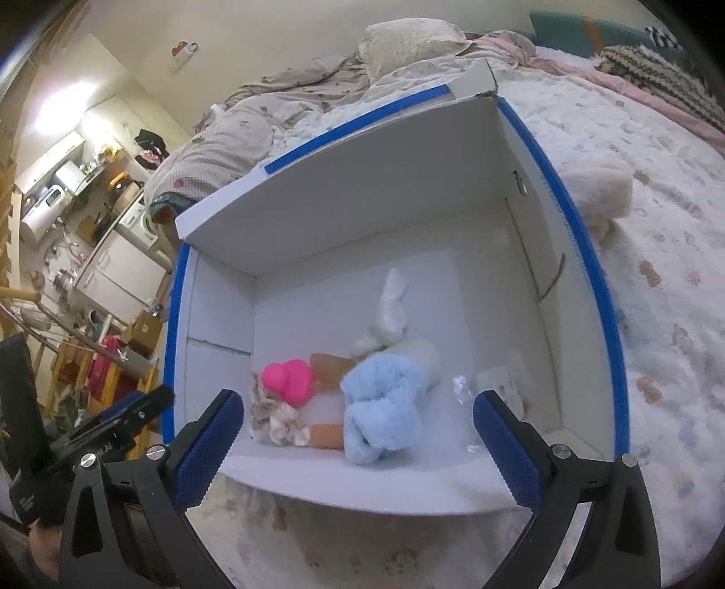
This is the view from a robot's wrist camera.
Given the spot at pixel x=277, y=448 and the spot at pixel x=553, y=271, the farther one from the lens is the spot at pixel x=277, y=448.
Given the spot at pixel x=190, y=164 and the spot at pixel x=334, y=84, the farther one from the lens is the spot at pixel x=334, y=84.
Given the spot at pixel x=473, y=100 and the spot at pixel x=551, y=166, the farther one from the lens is the spot at pixel x=473, y=100.
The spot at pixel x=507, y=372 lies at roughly 19 centimeters from the camera.
